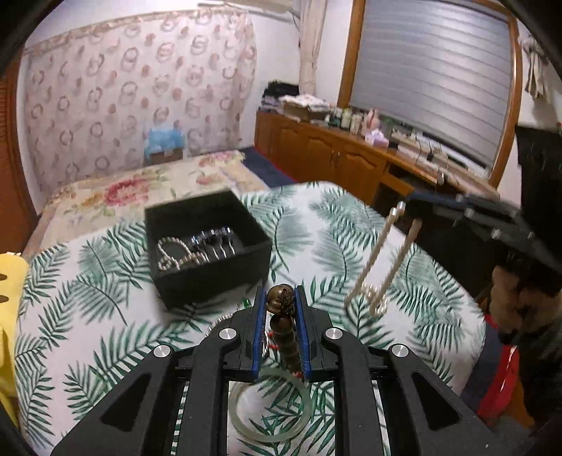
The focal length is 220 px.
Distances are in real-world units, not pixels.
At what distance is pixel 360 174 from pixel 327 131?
43.4cm

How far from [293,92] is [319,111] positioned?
524 millimetres

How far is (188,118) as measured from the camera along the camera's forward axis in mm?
1655

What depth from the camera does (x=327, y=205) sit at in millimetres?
418

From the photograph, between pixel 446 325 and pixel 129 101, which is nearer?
pixel 446 325

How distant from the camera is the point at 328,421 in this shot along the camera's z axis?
13.6 centimetres

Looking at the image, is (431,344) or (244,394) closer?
(244,394)

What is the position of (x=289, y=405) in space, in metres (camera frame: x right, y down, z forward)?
(0.007, 0.146, 0.148)

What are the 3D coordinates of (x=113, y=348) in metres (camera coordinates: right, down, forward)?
(-0.172, 0.113, 0.150)

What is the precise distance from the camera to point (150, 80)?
1221 millimetres

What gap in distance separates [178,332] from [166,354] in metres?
0.15

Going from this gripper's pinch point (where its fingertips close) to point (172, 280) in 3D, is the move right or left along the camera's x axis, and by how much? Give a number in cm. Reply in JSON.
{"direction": "left", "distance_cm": 9.9}

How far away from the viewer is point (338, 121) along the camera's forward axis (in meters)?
1.63

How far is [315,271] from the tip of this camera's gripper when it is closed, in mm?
155

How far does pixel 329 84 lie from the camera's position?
1.65m

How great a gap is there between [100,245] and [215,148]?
199.5 centimetres

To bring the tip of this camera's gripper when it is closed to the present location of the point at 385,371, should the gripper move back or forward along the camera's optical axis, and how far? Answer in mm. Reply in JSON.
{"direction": "back", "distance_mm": 68}

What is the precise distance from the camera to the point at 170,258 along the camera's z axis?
24.9 cm

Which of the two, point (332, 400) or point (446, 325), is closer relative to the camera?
point (332, 400)

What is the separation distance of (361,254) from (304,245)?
0.303 feet

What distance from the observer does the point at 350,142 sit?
1.31 metres

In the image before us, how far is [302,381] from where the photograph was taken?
0.17m

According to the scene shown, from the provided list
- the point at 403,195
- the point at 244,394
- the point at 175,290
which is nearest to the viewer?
the point at 244,394

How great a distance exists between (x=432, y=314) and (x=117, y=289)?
1.377ft

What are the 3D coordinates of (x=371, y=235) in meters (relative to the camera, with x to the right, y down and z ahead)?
(0.162, -0.007, 0.362)

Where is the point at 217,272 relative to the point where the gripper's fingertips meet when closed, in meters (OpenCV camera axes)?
(-0.062, -0.001, 0.076)

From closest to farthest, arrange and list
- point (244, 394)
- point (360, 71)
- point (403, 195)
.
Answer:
point (244, 394), point (403, 195), point (360, 71)
